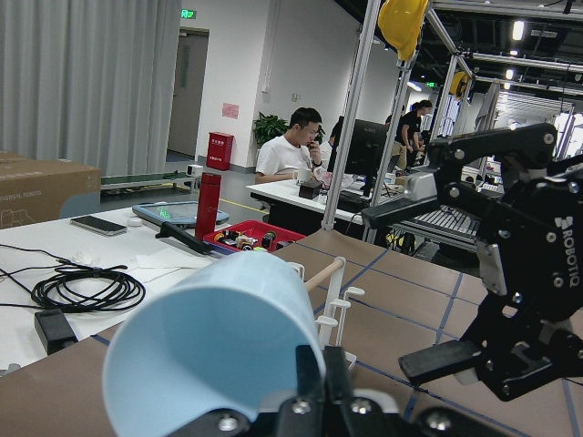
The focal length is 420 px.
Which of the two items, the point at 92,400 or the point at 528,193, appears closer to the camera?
the point at 528,193

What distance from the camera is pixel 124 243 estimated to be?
1.248m

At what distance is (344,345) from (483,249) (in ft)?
1.959

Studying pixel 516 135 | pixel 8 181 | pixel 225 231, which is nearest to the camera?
pixel 516 135

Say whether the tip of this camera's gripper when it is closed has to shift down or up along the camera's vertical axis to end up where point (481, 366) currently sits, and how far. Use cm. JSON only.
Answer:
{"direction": "down", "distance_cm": 2.5}

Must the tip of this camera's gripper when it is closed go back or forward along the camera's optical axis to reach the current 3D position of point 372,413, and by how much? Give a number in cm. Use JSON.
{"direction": "back", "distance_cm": 5.0}

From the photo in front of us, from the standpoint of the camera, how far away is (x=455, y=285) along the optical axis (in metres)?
1.204

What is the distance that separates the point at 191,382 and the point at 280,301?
0.234ft

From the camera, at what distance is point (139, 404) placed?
6.32 inches

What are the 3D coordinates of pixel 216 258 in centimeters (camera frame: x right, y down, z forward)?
(-23.1, 11.3, 126.3)

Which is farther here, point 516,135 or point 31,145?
point 31,145

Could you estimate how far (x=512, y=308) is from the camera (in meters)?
0.244

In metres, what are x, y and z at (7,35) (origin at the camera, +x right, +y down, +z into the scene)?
(-2.119, -1.374, 3.108)

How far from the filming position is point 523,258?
8.81 inches

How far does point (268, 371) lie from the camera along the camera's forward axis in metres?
0.199

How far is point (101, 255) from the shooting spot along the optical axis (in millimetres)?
1146

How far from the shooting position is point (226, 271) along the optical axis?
0.167 meters

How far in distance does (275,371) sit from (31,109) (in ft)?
12.922

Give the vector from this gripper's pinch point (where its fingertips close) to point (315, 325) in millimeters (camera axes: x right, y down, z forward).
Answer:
(-4, -17, 2)

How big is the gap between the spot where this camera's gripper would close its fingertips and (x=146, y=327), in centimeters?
7.4

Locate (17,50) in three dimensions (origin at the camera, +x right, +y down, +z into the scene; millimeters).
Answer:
(-2098, -1292, 3193)

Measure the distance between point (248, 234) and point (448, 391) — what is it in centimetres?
90.6

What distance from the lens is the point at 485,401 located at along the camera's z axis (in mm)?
698

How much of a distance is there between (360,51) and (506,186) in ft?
3.887

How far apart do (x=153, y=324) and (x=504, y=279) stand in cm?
17.9

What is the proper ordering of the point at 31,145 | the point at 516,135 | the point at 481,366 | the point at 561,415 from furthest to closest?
the point at 31,145, the point at 561,415, the point at 481,366, the point at 516,135

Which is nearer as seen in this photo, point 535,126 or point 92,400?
point 535,126
